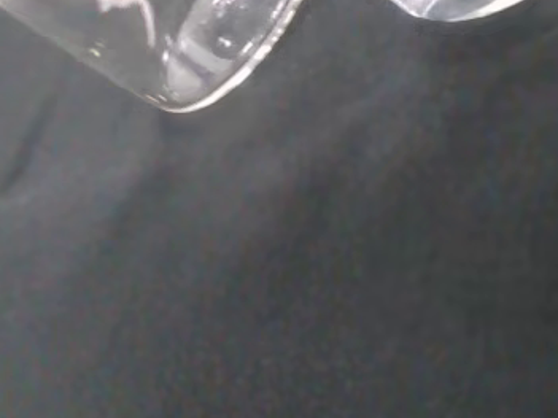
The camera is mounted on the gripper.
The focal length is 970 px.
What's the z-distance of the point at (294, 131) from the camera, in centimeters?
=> approximately 19.7 centimeters
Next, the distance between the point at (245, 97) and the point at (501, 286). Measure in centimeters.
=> approximately 10.2 centimeters
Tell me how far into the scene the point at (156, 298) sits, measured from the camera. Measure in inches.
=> approximately 8.1 inches
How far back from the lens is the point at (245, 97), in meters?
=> approximately 0.221 meters
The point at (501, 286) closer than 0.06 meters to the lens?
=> no
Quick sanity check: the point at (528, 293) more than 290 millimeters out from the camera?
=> no
